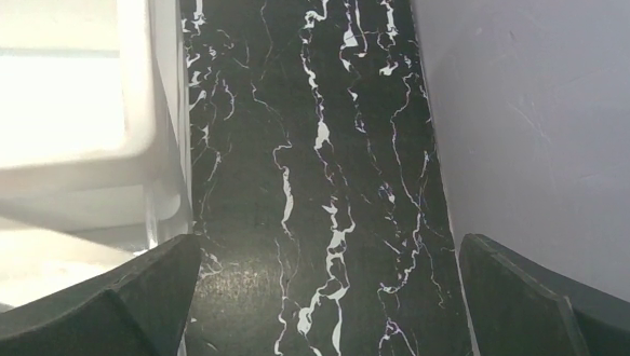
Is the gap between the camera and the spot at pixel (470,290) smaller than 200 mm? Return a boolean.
True
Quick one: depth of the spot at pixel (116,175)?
~166 mm.
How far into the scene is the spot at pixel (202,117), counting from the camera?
~411 mm.
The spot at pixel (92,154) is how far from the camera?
~155 mm.
